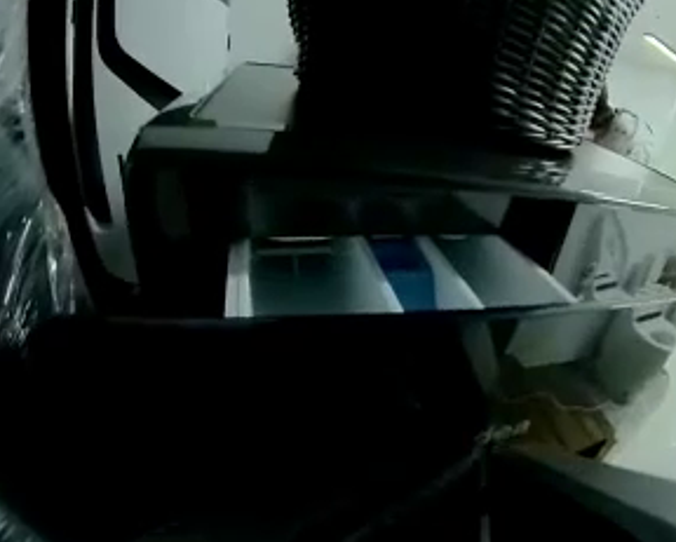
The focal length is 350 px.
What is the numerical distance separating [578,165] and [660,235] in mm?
87

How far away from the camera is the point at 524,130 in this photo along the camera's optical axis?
0.792ft

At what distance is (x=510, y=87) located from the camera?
0.226 metres

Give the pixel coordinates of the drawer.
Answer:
(362, 278)

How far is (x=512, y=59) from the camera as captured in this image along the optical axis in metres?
0.214

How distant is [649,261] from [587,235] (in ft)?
0.307

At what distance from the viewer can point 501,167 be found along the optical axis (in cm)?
17.7

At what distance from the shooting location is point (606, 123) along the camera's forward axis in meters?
0.930

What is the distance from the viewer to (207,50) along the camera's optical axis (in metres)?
0.874

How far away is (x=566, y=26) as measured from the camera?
0.198 meters

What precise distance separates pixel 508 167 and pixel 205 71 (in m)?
0.958

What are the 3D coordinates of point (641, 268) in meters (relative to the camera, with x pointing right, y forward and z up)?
(0.224, 0.199, 0.001)

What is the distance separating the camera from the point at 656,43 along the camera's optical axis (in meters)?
2.888

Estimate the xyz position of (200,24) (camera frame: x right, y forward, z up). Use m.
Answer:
(-0.384, 0.823, 0.595)
